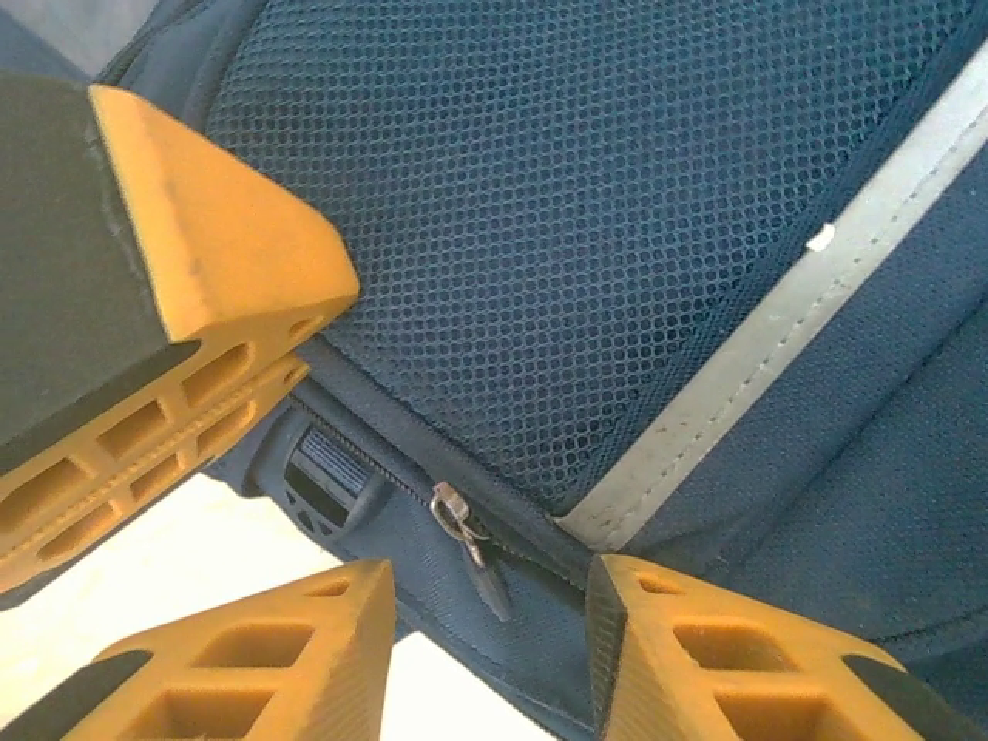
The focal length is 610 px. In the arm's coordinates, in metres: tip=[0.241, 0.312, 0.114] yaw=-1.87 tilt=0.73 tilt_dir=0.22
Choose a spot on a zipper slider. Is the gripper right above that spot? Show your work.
Zipper slider: at (451, 510)
Going straight down, the gripper lands at: (541, 578)
Offset right in the image ≈ -0.012 m
Offset up in the image ≈ 0.012 m
Image right, in the arm's axes = (cos(yaw), sin(yaw)) = (cos(-1.87), sin(-1.87)) = (-0.295, -0.956)
Image up, in the arm's axes = (-sin(yaw), cos(yaw)) = (0.956, -0.295)
Move = offset right * image right + offset up * image up = -0.012 * (-0.295, -0.956) + 0.012 * (0.956, -0.295) = (0.015, 0.008) m
Goal = tip + move = (0.241, 0.312) + (0.015, 0.008) = (0.256, 0.320) m
Distance to move = sqrt(0.015^2 + 0.008^2) = 0.017 m
Lined up (within 0.02 m)? 0.017 < 0.02, so yes
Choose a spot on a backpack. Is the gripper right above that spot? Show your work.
Backpack: at (667, 243)
Going straight down, the gripper lands at: (541, 578)
Offset right in the image ≈ 0.027 m
Offset up in the image ≈ 0.055 m
Image right, in the arm's axes = (cos(yaw), sin(yaw)) = (cos(-1.87), sin(-1.87)) = (-0.295, -0.956)
Image up, in the arm's axes = (-sin(yaw), cos(yaw)) = (0.956, -0.295)
Move = offset right * image right + offset up * image up = 0.027 * (-0.295, -0.956) + 0.055 * (0.956, -0.295) = (0.045, -0.042) m
Goal = tip + move = (0.241, 0.312) + (0.045, -0.042) = (0.286, 0.270) m
Distance to move = sqrt(0.045^2 + (-0.042)^2) = 0.062 m
Lined up (within 0.02 m)? 0.062 >= 0.02, so no
